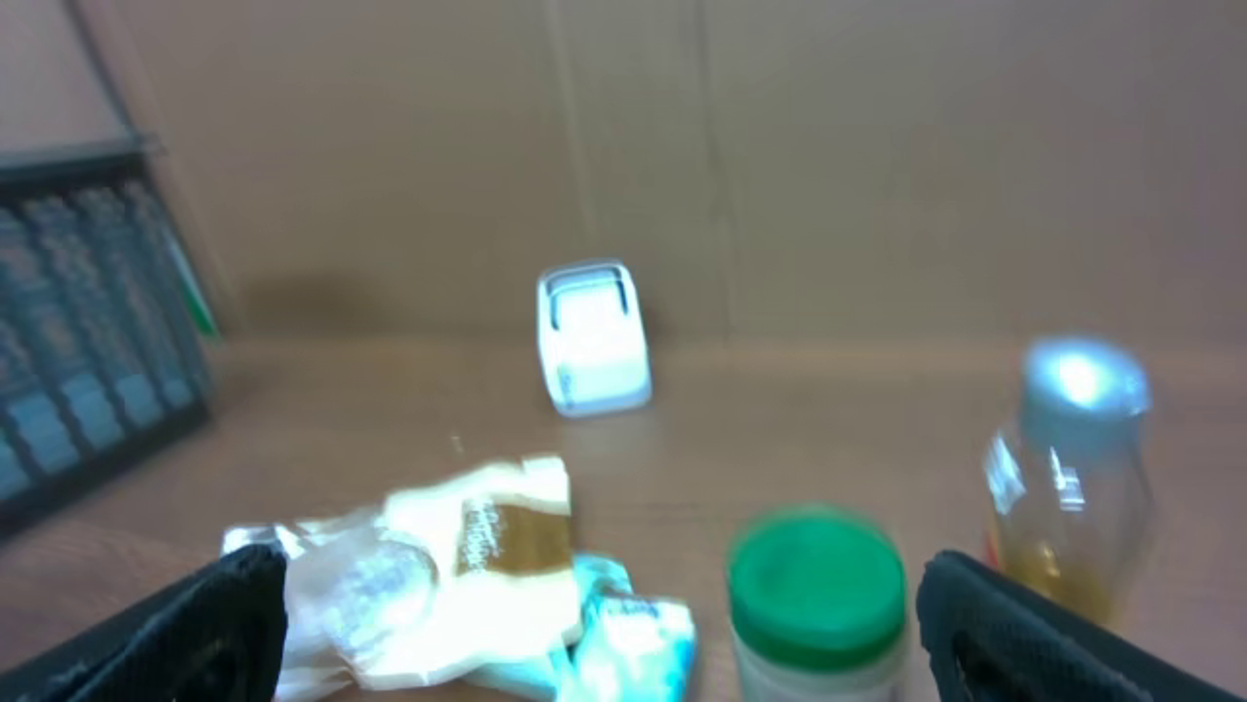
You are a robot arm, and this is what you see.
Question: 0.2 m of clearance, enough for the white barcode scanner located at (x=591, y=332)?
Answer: Yes.

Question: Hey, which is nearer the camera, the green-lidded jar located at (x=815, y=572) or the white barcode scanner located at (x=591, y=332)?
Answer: The green-lidded jar.

